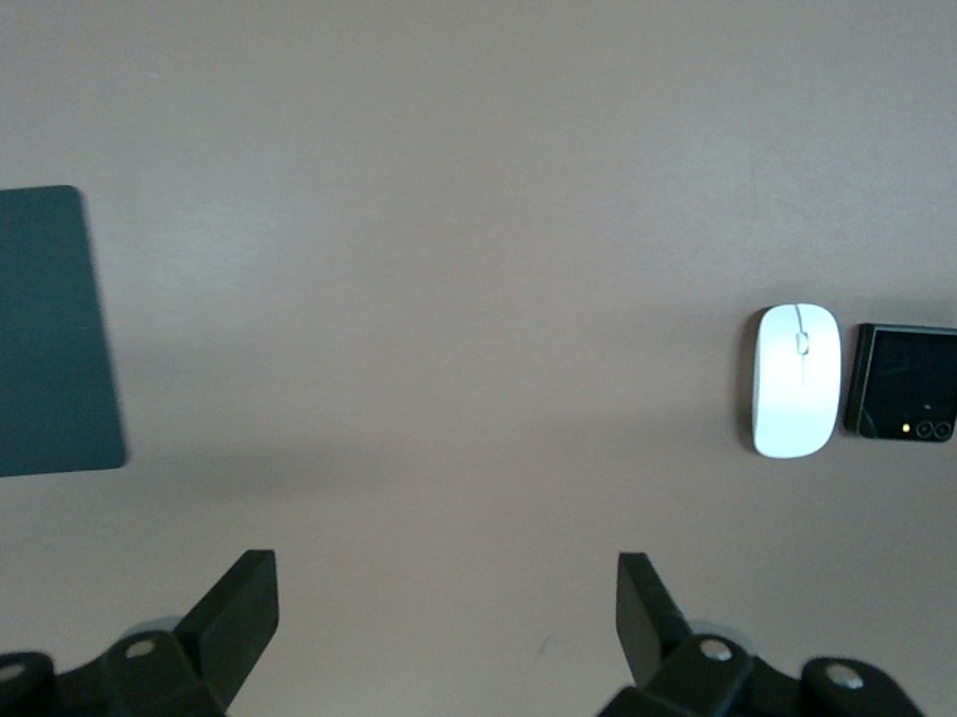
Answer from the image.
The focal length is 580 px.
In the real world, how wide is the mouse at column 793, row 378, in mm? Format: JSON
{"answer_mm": 59}
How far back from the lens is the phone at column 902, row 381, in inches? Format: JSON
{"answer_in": 16.3}
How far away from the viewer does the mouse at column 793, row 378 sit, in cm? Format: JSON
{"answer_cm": 39.8}
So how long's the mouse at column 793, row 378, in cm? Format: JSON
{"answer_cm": 11.0}
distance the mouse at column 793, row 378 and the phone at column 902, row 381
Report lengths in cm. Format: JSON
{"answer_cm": 8.9}
